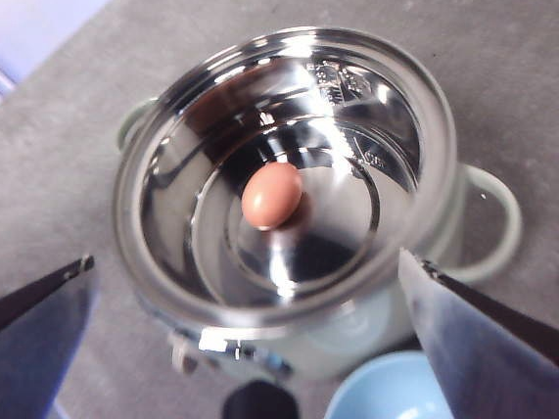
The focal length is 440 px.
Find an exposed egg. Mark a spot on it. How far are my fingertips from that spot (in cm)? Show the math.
Where the fingertips would meet: pixel (253, 268), depth ≈ 13.4 cm
Exposed egg: pixel (272, 195), depth ≈ 33.5 cm
Forward = object depth − fingertip depth = 33.5 − 13.4 = 20.1 cm
Right of the fingertips ≈ 1.5 cm
Down from the fingertips ≈ -1.6 cm
Total distance = √(forward² + right² + down²) = √(20.1² + 1.5² + (-1.6)²) = 20.2 cm
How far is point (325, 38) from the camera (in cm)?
31.9
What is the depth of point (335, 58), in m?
0.32
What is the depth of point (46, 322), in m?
0.10
